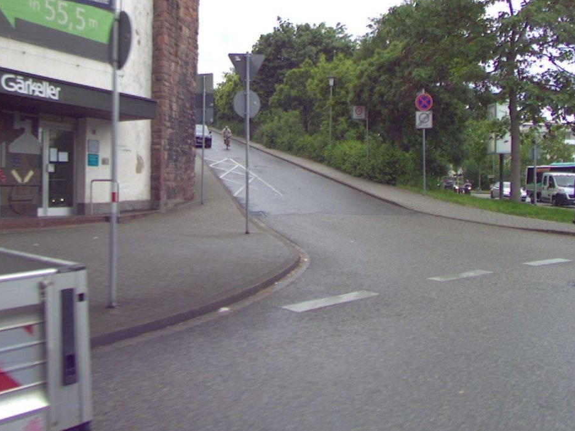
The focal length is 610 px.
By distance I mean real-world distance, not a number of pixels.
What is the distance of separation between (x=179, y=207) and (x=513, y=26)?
12637 mm

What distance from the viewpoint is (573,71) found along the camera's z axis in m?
25.6

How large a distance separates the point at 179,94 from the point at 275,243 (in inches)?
325

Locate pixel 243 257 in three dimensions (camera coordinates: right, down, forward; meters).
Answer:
(-0.67, 0.62, 9.28)

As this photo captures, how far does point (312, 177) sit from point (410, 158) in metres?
4.24

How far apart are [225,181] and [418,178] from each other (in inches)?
323

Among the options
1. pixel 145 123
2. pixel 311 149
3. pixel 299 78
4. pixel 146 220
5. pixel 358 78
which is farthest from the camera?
pixel 299 78

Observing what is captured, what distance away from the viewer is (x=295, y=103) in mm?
41857

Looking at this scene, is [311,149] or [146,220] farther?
[311,149]

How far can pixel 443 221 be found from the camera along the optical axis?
17637 mm

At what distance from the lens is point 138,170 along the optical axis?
1643 cm

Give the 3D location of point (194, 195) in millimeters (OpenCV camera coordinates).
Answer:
(-3075, -610, 19877)

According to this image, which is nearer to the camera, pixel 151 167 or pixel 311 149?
pixel 151 167

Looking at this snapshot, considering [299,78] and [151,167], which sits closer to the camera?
[151,167]

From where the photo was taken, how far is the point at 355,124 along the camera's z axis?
114 ft

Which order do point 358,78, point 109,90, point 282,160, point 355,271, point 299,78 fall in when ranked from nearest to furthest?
1. point 355,271
2. point 109,90
3. point 358,78
4. point 282,160
5. point 299,78

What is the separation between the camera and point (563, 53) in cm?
2563

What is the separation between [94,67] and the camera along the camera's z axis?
14663 mm

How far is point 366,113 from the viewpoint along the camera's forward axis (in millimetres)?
28458

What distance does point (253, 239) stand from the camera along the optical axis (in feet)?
38.1

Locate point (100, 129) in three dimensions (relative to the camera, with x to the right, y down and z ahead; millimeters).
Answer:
(-4749, -2096, 14963)

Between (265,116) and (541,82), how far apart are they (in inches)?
1487

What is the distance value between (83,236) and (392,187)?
15558mm
